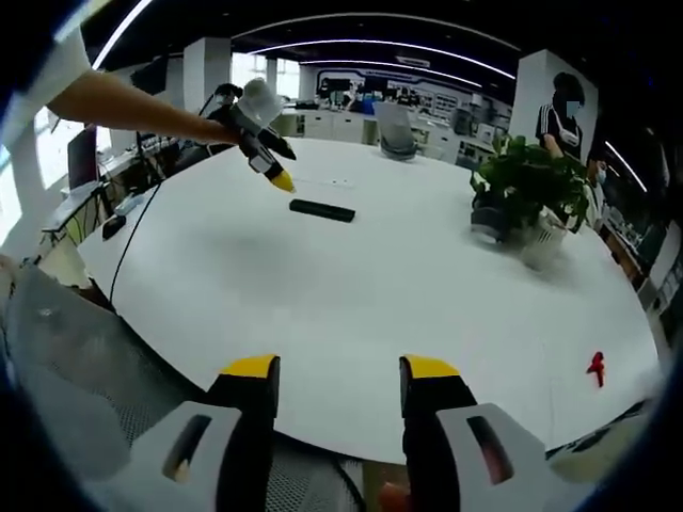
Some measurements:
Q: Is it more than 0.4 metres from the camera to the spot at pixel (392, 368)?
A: No
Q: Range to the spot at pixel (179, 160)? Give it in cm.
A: It's about 165.1 centimetres away.
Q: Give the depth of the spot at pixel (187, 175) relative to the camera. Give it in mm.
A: I'd say 695 millimetres.
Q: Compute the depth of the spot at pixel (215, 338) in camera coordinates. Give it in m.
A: 0.249 metres.
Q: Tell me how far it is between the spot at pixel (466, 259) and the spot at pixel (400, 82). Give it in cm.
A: Roughly 536.8 centimetres.
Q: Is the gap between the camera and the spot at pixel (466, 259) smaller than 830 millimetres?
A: Yes
